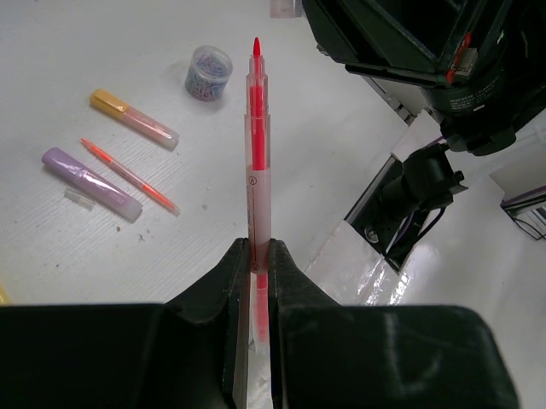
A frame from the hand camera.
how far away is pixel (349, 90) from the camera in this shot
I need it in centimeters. Depth: 66.5 centimeters.
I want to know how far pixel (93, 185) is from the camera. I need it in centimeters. 38.0 centimeters.
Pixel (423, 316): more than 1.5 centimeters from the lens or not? Yes
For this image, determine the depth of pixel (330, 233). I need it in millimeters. Roughly 515 millimeters.
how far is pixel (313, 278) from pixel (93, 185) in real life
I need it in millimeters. Around 303 millimeters, point to point.
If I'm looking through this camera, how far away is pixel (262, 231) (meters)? Roughly 0.141 meters from the viewpoint.
